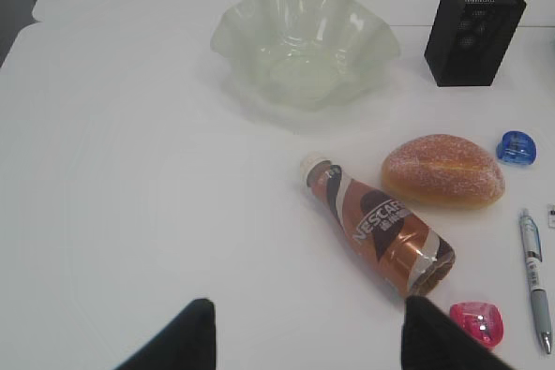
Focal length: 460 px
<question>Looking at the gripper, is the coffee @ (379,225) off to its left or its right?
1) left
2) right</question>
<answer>2</answer>
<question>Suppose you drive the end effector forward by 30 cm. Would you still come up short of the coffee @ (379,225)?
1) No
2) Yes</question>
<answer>1</answer>
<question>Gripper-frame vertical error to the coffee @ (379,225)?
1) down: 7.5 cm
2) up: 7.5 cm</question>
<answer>1</answer>
